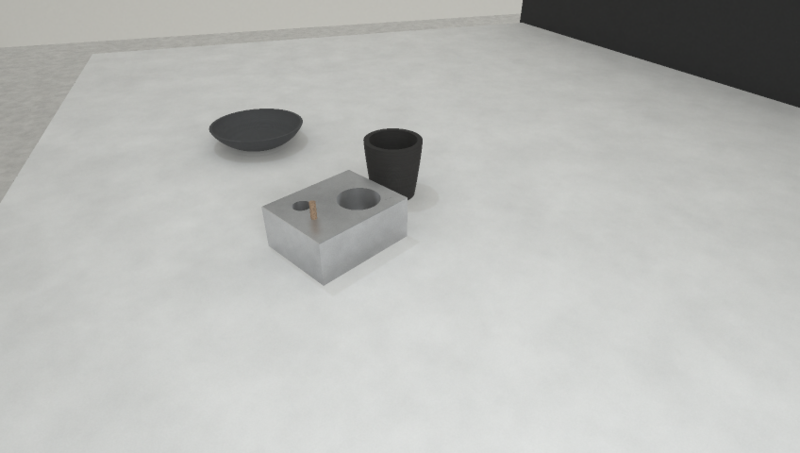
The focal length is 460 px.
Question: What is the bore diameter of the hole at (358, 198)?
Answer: 1.4 inches

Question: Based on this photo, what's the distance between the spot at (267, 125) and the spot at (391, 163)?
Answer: 9.9 inches

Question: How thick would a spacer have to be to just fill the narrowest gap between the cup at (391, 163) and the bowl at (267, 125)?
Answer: 4.9 inches

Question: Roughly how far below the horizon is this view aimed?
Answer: 33°

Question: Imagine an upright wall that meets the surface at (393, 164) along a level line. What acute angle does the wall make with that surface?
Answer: 5°

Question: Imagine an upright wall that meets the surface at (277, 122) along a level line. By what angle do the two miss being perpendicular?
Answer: 43°

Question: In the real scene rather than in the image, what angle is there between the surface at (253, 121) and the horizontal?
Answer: 44°

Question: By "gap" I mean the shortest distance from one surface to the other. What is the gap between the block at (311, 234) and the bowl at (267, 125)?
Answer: 5.5 inches

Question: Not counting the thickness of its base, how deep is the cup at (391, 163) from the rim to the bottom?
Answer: 2.1 inches

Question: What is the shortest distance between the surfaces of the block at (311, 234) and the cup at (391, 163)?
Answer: 0.8 inches

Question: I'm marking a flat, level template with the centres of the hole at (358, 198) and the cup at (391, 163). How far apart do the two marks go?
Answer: 3.4 inches

